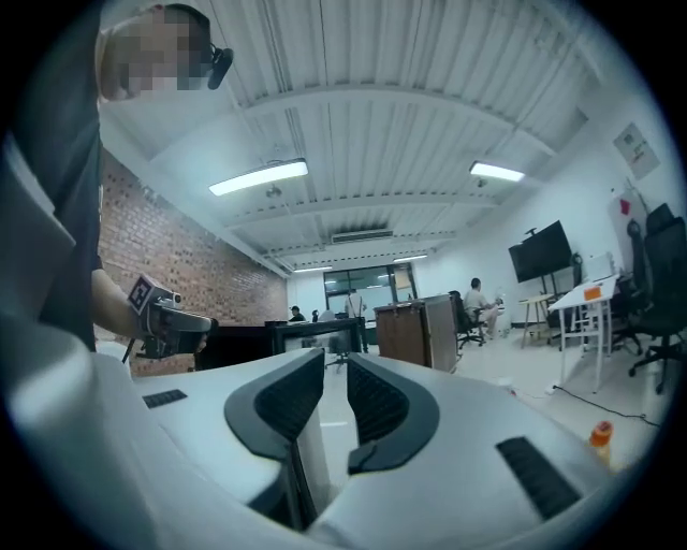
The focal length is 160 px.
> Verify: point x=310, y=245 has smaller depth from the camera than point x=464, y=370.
Nope.
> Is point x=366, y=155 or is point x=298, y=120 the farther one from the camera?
Point x=366, y=155.
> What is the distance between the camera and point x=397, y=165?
2.08 metres.
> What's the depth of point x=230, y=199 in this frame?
2.22 metres.
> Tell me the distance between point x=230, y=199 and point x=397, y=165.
2.68 metres.
